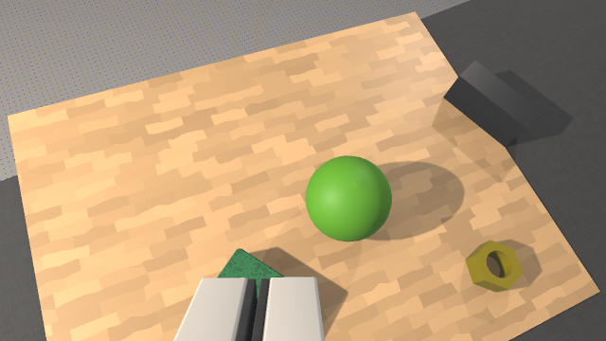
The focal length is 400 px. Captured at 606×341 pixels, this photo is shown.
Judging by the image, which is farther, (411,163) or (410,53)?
(410,53)

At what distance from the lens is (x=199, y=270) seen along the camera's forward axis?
350mm

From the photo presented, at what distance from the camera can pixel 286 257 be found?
363 millimetres

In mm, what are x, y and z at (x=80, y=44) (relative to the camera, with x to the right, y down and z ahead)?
(-797, -452, 1444)

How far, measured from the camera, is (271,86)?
43.5 cm

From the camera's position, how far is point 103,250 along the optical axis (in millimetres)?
348

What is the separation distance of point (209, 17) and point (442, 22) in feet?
4.098

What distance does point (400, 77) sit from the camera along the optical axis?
460 mm

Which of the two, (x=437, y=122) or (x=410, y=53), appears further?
(x=410, y=53)

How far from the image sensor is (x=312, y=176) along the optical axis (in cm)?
34.4

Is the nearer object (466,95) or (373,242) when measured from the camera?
(373,242)

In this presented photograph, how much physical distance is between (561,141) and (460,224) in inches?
6.65

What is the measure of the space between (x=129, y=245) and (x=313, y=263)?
0.533ft

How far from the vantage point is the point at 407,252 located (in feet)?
1.237

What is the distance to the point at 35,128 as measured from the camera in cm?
38.6

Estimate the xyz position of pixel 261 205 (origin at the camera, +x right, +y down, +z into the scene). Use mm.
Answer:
(-39, 33, 380)

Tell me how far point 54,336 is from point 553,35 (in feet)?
2.071
